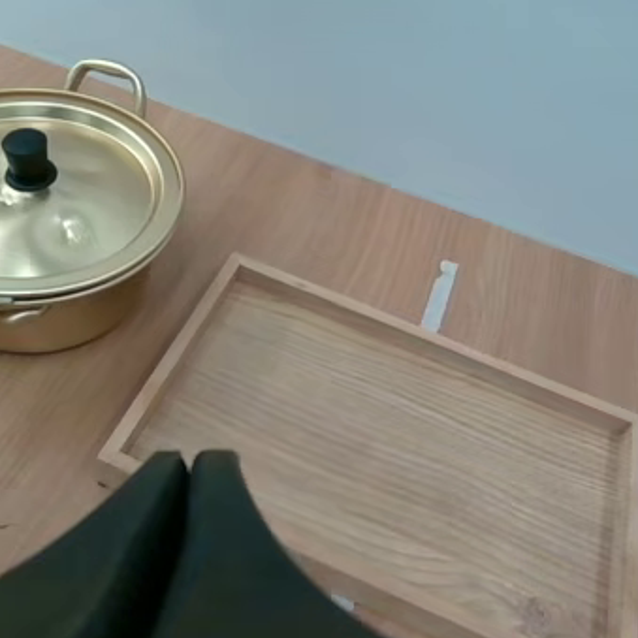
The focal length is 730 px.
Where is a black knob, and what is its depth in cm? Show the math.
Position in the image: (27, 145)
Edge pixels: (25, 128), (33, 191)
Apparent span = √((33 − 25)² + (191 − 128)²) = 64 px
Actual span ≈ 3.3 cm
Depth = focal length × actual span / apparent span = 730 × 3.3 / 64 = 37.6 cm
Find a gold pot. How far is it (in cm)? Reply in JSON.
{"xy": [17, 211], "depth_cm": 37.6}
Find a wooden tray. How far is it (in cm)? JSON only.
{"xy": [456, 490], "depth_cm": 38.0}
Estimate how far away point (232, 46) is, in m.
0.53
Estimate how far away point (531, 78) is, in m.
0.46
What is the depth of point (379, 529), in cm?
35.9
